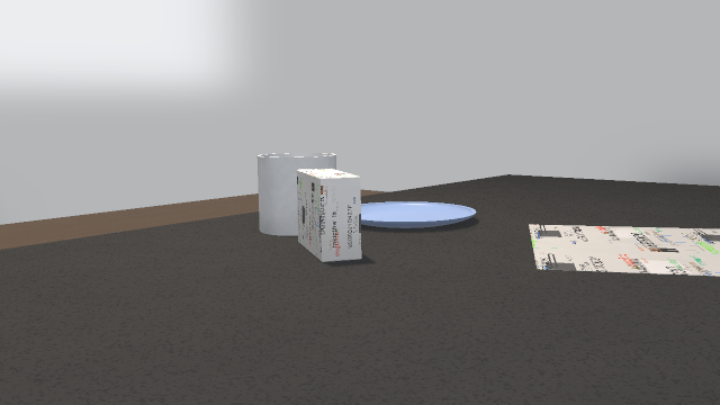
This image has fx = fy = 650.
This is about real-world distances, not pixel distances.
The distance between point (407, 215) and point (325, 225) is 25cm.
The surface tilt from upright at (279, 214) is 0 deg.
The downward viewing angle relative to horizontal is 7 deg.
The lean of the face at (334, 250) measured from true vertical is 0 deg.
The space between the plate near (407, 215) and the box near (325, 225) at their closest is 6cm.
